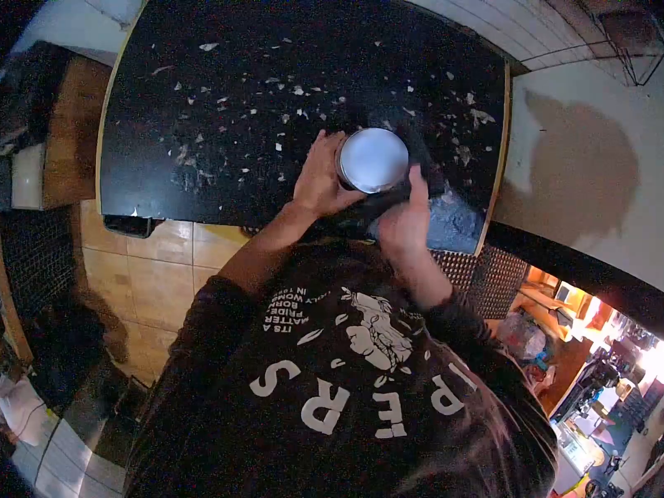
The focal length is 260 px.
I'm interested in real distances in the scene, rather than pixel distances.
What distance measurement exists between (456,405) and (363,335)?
11.0cm

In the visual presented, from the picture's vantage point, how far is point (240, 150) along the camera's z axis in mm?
410

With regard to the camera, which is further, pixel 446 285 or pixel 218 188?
pixel 218 188

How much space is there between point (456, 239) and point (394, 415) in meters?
0.471

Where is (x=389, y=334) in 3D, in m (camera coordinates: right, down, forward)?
(0.058, 0.086, 0.244)

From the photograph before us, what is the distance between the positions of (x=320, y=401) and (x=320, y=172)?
333mm

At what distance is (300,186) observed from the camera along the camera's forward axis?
1.377 feet

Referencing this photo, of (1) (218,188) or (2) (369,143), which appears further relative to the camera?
(1) (218,188)

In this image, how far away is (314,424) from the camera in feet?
0.459

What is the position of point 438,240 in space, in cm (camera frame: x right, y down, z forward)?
(23.3, -2.0, 52.6)

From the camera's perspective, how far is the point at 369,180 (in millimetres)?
316

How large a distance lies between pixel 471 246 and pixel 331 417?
0.535 m

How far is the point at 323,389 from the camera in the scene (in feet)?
0.543

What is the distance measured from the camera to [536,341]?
1477 mm

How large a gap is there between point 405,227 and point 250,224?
294 mm

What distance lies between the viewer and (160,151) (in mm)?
384

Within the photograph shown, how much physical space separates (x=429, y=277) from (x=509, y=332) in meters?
2.118

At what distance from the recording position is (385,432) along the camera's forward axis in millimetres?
141

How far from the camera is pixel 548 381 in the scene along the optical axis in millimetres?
1419

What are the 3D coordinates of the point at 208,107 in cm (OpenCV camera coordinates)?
(-22.9, -25.9, 37.4)
